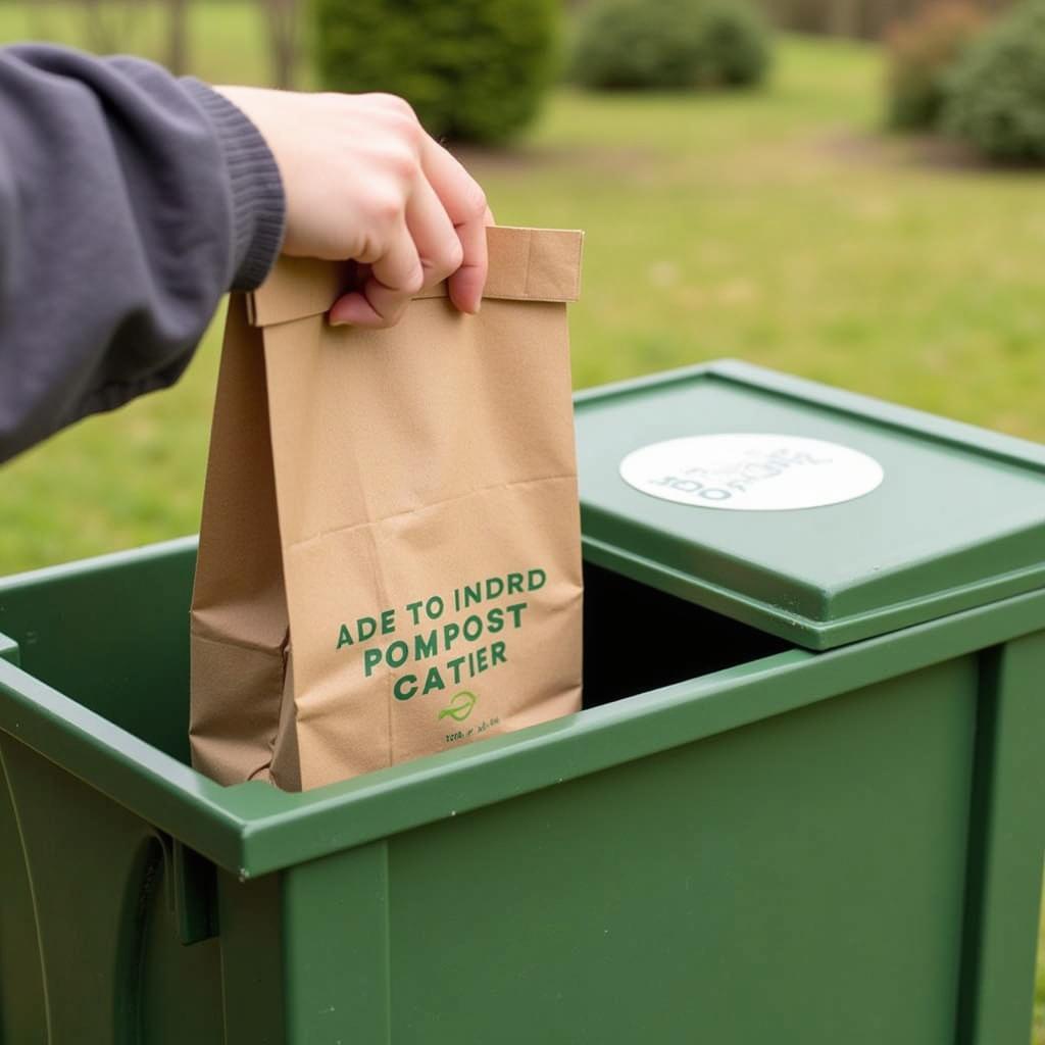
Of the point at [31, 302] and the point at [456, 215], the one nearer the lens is the point at [31, 302].
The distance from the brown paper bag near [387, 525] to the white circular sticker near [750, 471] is 27.3 centimeters.
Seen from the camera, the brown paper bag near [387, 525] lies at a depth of 113.4 centimeters.
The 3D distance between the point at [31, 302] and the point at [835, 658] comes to 41.9 centimeters.
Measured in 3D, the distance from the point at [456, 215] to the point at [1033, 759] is 41.1 centimeters.
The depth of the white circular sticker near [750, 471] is 133.9 centimeters.
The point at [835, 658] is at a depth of 117.0 centimeters.
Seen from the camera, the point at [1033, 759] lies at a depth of 127.6 centimeters.
